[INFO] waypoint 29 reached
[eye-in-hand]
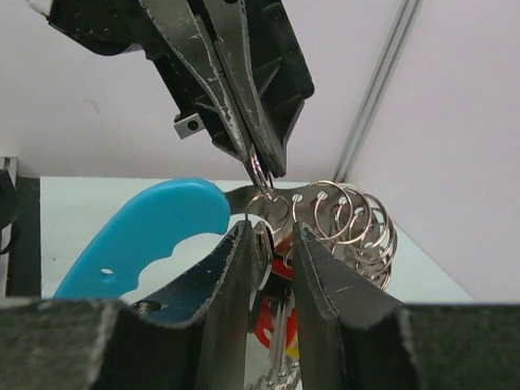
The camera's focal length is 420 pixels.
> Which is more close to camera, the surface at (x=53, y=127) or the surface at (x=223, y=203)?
Closer: the surface at (x=223, y=203)
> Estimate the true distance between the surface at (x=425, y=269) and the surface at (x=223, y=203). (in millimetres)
My estimate is 746mm.
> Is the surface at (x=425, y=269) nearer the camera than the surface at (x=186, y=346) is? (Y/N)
N
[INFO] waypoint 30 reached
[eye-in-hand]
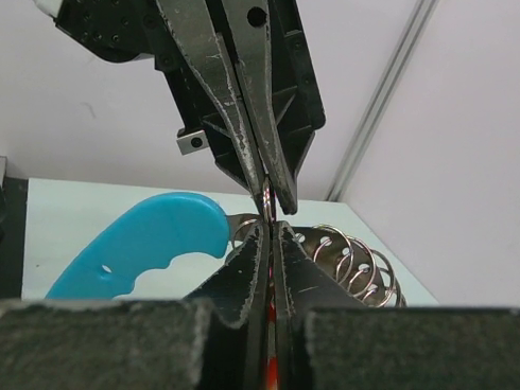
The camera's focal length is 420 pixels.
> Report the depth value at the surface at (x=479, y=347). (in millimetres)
Approximately 32mm.
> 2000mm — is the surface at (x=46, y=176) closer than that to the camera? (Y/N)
Y
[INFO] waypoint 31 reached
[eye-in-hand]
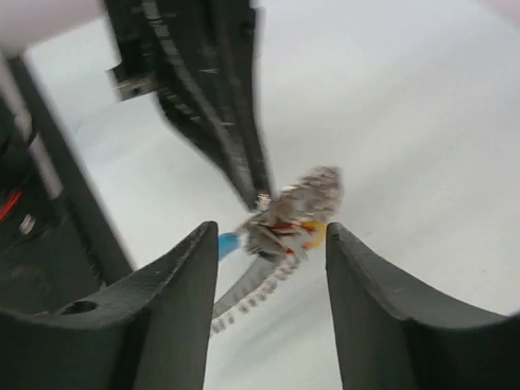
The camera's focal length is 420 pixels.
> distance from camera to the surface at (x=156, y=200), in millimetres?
That's 523mm.
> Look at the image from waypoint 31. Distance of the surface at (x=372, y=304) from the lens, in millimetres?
Depth: 80mm.
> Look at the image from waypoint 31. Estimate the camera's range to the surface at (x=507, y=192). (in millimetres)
The camera is 500mm from the surface at (x=507, y=192).
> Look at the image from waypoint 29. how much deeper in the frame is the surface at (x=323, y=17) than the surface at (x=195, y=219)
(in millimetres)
Looks like 681mm.
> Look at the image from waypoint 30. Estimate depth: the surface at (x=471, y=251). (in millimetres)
It's roughly 757mm from the lens.
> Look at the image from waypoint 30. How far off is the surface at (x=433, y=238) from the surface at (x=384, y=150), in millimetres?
About 241mm apart.
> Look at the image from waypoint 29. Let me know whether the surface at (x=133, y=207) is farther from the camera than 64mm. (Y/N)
Y
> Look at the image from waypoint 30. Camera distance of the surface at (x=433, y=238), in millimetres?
831mm.
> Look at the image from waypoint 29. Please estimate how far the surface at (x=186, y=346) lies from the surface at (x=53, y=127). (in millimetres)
Approximately 790mm.
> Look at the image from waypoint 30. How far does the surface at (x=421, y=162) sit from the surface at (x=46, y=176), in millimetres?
The distance is about 741mm.
